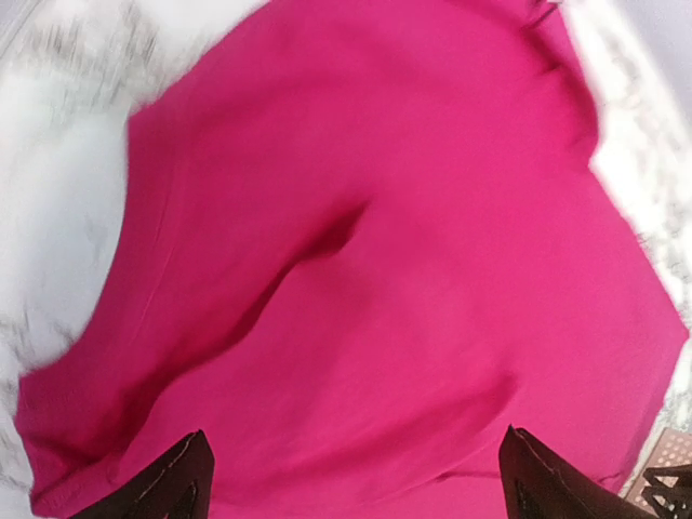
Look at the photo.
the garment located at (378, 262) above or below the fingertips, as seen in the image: Above.
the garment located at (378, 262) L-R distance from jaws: 1.1 cm right.
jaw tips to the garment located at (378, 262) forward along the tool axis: 9.9 cm.
